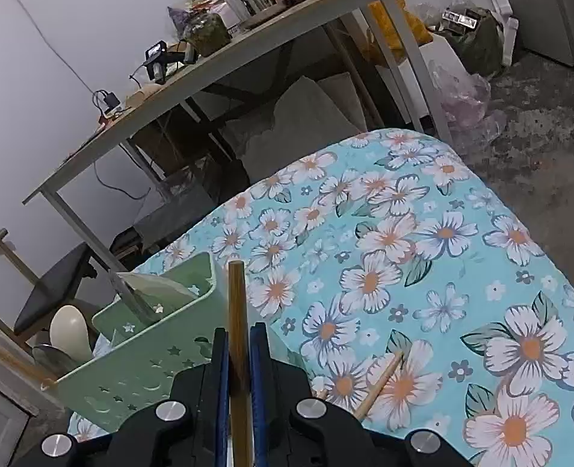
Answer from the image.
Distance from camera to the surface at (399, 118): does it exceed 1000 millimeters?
yes
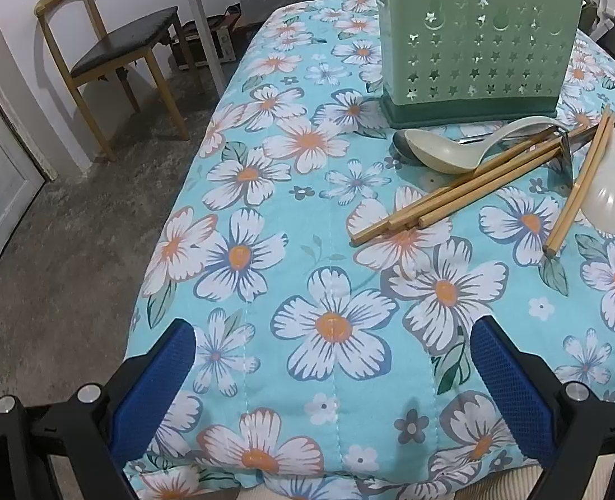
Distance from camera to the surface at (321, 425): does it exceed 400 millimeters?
no
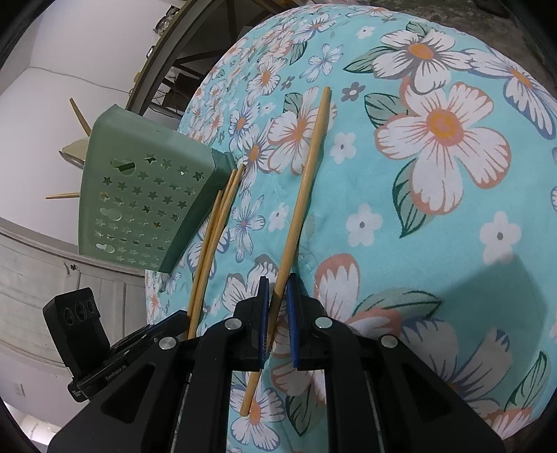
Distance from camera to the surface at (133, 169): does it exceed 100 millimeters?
yes
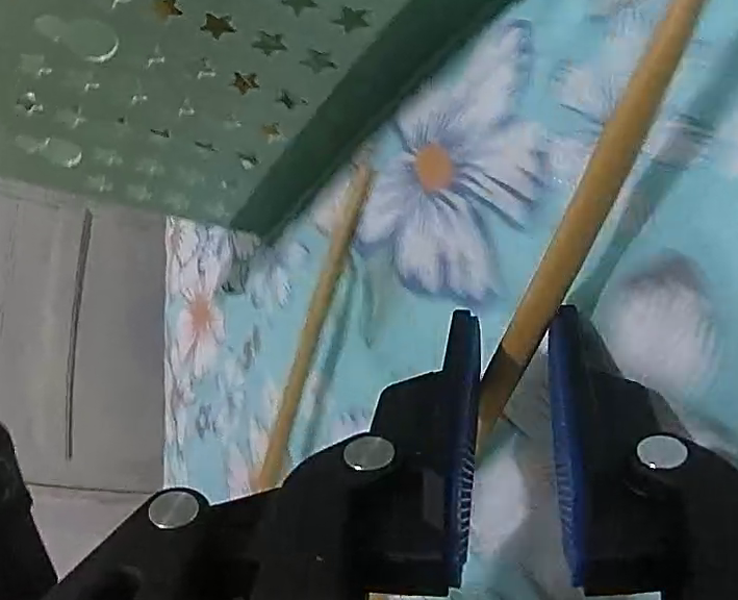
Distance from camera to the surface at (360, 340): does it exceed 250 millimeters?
no
